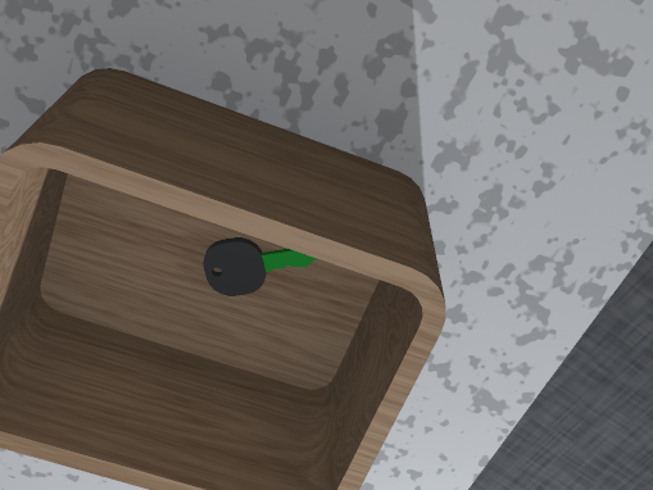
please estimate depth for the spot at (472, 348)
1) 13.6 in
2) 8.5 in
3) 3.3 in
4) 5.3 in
1)
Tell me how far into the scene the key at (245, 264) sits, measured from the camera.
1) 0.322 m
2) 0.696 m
1)
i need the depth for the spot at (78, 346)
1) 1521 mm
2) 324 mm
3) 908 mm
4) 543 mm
2)
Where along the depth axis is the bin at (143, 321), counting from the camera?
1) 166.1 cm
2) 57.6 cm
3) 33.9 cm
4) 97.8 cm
3)
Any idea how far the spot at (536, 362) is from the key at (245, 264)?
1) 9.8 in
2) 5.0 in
2)
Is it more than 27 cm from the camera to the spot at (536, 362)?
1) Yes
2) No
1)
